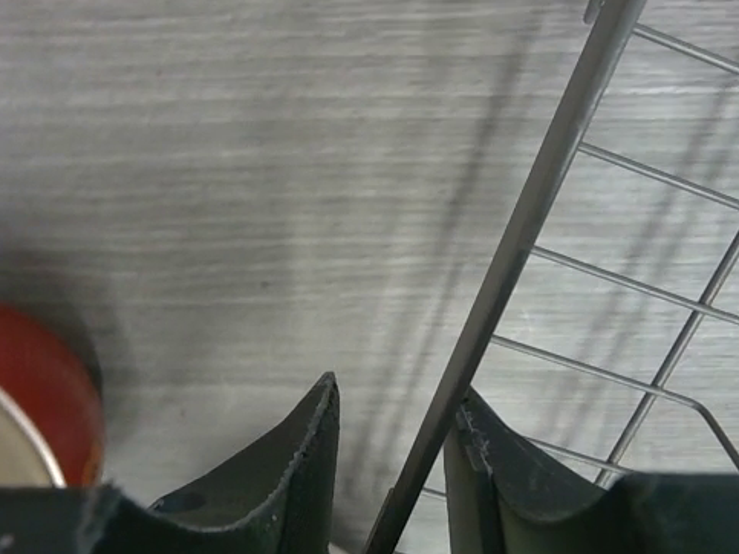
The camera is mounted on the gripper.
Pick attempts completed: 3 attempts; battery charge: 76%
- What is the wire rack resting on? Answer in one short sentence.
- The wire rack is on a grey, streaky surface.
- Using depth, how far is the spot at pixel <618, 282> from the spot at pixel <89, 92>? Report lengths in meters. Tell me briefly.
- Roughly 0.181 meters in a straight line.
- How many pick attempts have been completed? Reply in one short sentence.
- 3 attempts have been completed.
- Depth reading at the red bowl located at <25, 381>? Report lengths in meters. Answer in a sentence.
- It's about 0.174 meters away.
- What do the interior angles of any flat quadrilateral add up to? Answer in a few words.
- 360 degrees
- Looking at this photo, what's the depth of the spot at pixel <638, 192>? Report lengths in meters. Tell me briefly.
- Maybe 0.187 meters.
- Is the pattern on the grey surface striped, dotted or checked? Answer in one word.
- Striped
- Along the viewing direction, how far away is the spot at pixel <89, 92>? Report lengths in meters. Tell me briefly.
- Estimated at 0.196 meters.
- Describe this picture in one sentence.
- A dark gripper is positioned around the rim of a grey wire rack on a streaky grey surface, with part of a round red item with a cream inside at the left edge.
